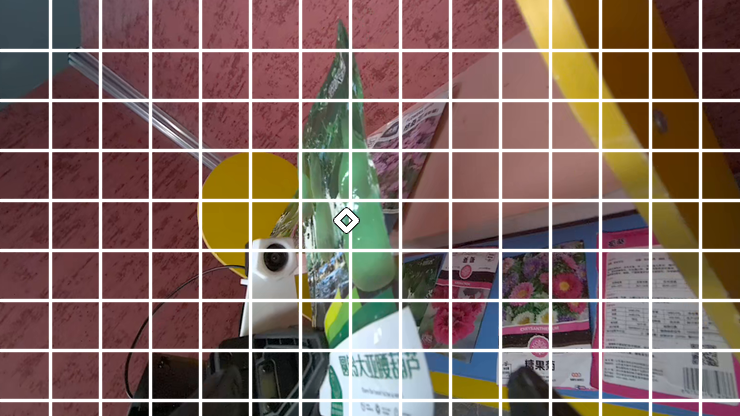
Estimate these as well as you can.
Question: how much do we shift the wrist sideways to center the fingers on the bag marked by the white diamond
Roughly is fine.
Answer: 1 centimeter to the left, roughly.

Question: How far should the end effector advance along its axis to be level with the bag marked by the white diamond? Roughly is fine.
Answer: 8 centimeters in the pointing direction.

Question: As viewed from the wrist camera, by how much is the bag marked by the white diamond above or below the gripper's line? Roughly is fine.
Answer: Estimate: 1 centimeter up.

